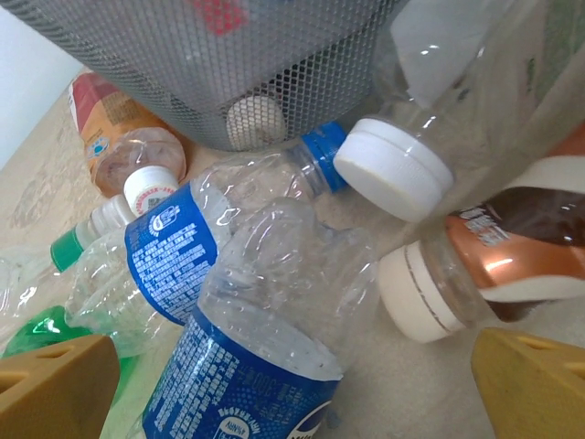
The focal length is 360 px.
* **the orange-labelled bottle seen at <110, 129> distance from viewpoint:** 213 mm
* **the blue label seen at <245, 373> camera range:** 97 mm
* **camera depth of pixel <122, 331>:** 180 mm
